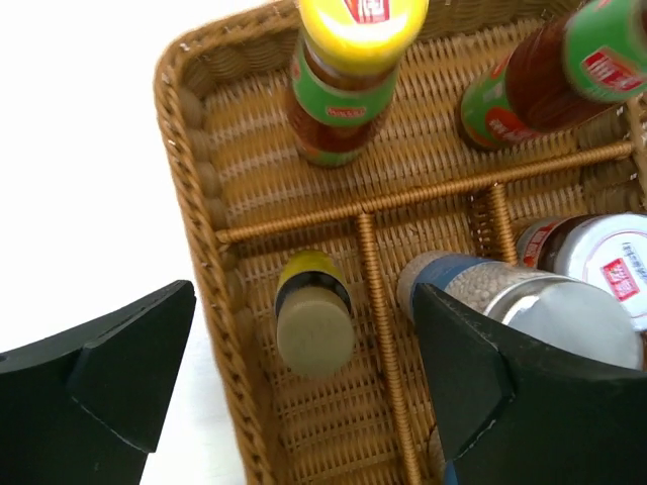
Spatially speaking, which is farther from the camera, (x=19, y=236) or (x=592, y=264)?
(x=19, y=236)

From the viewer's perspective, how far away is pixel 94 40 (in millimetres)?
286

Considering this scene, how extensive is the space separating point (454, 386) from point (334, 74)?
95mm

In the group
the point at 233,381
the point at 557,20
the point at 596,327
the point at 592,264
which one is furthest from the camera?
the point at 233,381

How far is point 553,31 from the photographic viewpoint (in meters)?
0.168

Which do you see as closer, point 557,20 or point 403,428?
point 557,20

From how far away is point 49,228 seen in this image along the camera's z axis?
0.294 m

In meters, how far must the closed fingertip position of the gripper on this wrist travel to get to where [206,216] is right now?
0.112

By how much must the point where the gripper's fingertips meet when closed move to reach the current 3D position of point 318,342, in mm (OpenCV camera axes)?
(7, 19, 0)

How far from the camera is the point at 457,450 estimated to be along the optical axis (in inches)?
4.08

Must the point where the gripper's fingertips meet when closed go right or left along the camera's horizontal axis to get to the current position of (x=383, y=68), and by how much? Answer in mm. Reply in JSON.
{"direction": "right", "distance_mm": 24}

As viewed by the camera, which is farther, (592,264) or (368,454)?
(368,454)

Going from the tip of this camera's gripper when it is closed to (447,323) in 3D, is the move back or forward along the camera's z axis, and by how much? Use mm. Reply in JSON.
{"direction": "back", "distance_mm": 39}

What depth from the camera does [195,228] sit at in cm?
23.6

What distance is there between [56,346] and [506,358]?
0.308 ft

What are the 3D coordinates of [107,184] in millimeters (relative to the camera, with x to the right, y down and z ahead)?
(-154, -46, 292)

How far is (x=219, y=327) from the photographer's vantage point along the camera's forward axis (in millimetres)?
241

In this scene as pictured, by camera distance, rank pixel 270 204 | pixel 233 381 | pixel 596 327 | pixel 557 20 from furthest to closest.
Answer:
pixel 270 204, pixel 233 381, pixel 557 20, pixel 596 327

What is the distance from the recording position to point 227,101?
282mm

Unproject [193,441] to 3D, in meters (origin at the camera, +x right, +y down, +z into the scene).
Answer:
(-0.095, 0.151, 0.306)

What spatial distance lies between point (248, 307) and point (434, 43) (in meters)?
0.232

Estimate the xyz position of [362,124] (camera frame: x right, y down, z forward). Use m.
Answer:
(0.019, -0.050, 0.162)

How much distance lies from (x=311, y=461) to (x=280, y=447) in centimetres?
3.2

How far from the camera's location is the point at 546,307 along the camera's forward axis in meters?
0.142

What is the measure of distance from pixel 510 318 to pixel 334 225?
164mm

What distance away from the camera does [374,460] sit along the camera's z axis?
0.302m

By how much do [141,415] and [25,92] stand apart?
29.1 centimetres
